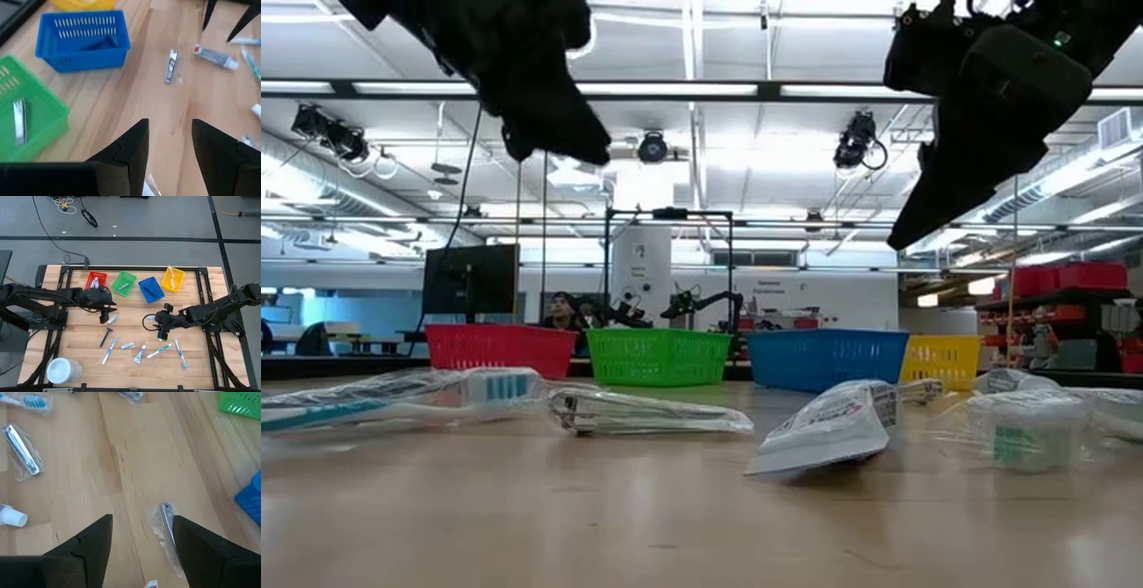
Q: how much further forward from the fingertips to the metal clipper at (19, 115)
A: 150 millimeters.
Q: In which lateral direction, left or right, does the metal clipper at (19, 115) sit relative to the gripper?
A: Left.
